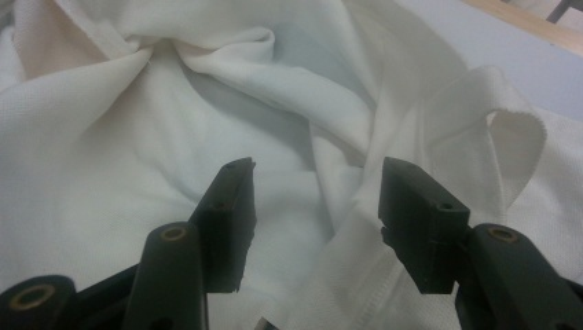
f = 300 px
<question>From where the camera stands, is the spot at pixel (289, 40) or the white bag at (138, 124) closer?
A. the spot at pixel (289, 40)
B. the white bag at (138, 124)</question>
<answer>B</answer>
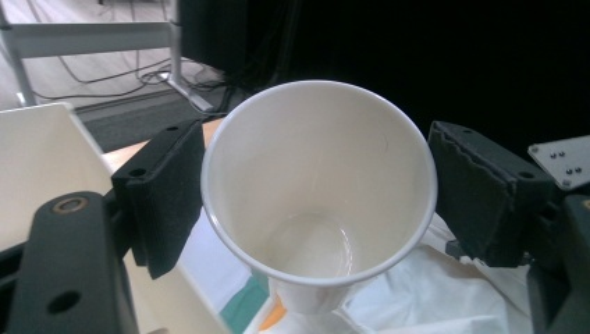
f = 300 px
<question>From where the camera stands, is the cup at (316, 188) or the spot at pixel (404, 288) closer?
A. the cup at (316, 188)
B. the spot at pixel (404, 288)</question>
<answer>A</answer>
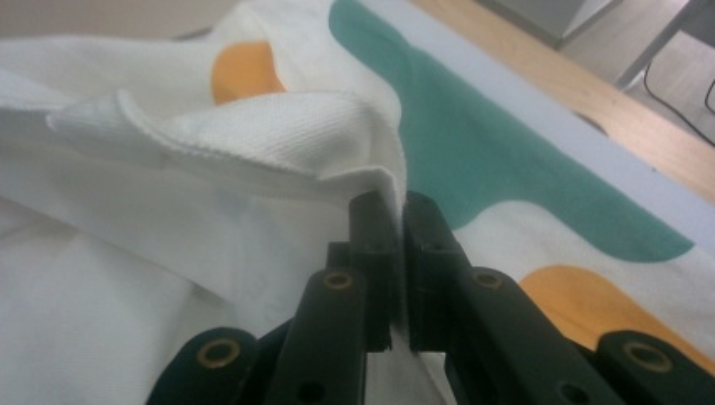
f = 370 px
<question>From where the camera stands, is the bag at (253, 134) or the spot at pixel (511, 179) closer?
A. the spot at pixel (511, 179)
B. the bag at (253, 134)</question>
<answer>B</answer>
